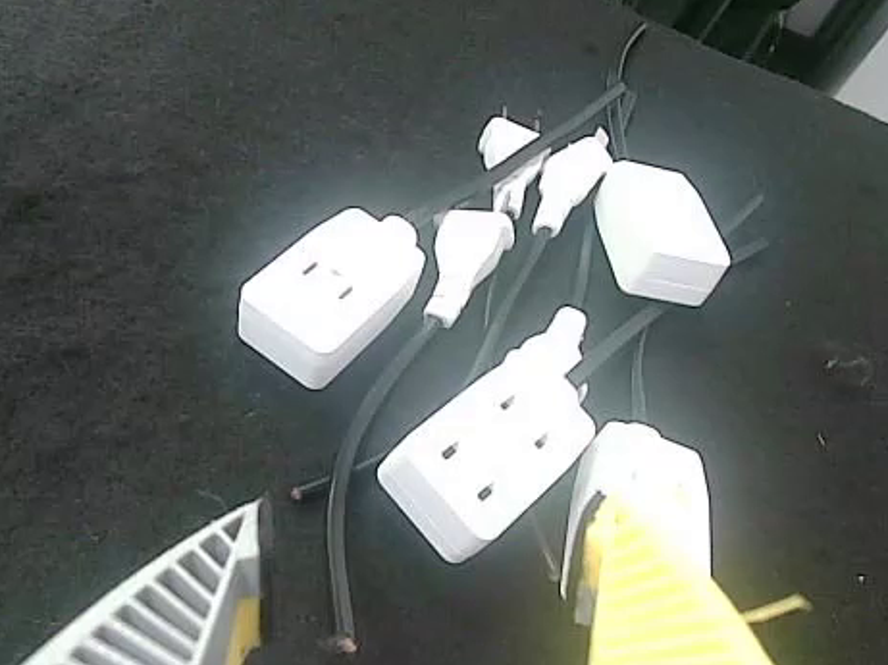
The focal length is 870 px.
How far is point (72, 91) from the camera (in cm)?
27.9
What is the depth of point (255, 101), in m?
0.297
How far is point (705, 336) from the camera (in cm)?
28.2
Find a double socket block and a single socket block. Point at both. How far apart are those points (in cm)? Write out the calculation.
Double socket block: at (490, 461), depth ≈ 19.6 cm
Single socket block: at (332, 297), depth ≈ 22.4 cm
Gap in the image plane ≈ 5.4 cm
Depth gap = 22.4 - 19.6 = 2.8 cm
Total distance = √(gap in the image plane² + depth gap²) = √(5.4² + 2.8²) = 6.1 cm
